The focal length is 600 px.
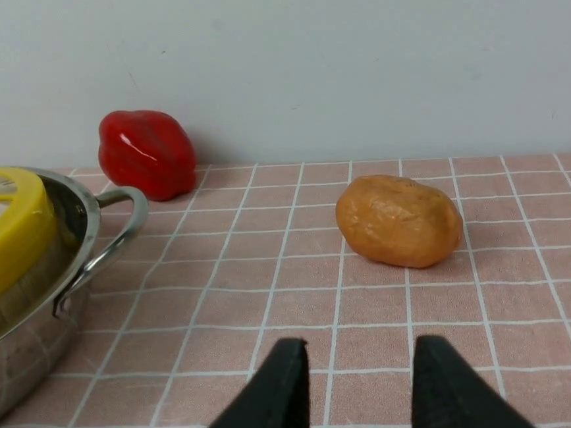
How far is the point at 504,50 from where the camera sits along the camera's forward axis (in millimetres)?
505

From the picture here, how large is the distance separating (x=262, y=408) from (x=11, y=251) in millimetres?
282

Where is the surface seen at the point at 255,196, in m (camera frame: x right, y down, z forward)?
(-0.027, -0.015, 0.534)

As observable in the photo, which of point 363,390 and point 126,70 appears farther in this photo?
point 126,70

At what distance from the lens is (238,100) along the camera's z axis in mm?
575

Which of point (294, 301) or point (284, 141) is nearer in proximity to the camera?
point (294, 301)

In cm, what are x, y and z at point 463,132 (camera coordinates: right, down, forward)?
(16.9, -7.7, 55.5)

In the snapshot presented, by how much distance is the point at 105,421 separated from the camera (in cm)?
33.1

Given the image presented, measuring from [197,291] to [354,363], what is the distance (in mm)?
134

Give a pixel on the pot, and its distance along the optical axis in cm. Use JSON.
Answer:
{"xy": [83, 221], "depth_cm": 37.7}

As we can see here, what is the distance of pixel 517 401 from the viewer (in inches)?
11.95

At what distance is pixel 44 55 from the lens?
1.902 ft

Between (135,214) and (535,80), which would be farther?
(535,80)

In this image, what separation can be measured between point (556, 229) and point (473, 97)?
0.526ft

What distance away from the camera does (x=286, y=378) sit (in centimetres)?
9.6

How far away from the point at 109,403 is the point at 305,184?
0.27 metres

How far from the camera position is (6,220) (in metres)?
0.34

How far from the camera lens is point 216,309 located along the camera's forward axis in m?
0.41
